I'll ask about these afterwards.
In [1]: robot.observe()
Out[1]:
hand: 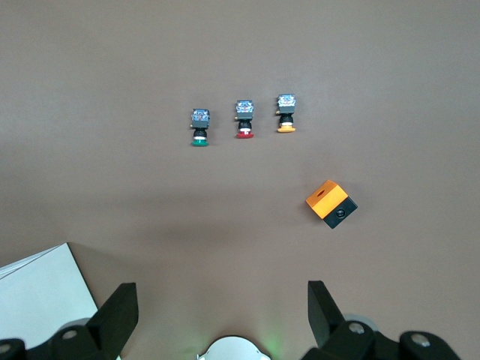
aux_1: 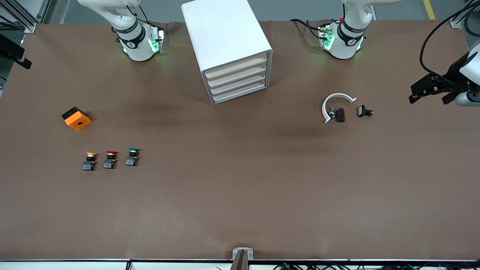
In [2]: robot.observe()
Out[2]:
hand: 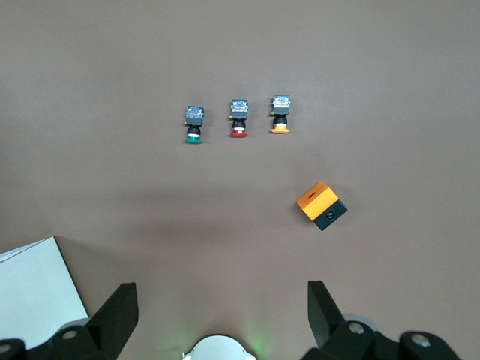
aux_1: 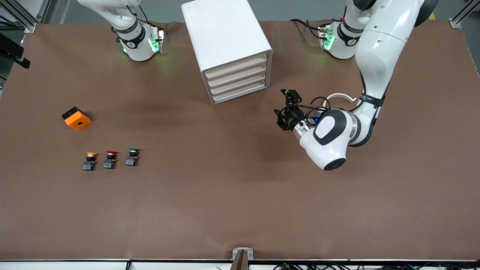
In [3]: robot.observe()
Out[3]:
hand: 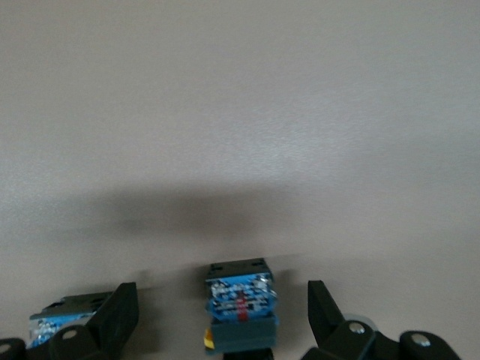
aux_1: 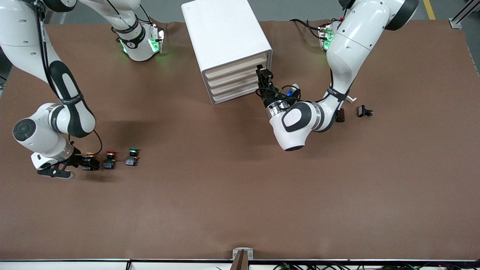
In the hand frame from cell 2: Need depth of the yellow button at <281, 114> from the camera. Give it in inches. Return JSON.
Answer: {"estimate_in": 25}
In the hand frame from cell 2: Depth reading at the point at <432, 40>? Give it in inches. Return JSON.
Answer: {"estimate_in": 24}
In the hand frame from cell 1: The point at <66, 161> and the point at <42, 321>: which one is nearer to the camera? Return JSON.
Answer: {"estimate": "point at <42, 321>"}
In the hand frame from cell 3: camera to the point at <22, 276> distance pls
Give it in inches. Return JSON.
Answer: {"estimate_in": 7}
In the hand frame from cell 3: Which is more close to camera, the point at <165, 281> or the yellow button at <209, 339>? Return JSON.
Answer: {"estimate": "yellow button at <209, 339>"}
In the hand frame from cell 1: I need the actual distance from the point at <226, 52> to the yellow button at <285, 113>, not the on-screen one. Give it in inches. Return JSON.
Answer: {"estimate_in": 7}
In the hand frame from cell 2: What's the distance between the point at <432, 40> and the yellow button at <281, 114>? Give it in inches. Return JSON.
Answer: {"estimate_in": 14}
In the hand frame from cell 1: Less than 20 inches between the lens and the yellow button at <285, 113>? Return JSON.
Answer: {"estimate": false}
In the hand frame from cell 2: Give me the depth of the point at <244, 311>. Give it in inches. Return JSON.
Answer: {"estimate_in": 28}
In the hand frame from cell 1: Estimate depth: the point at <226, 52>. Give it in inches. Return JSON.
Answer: {"estimate_in": 25}
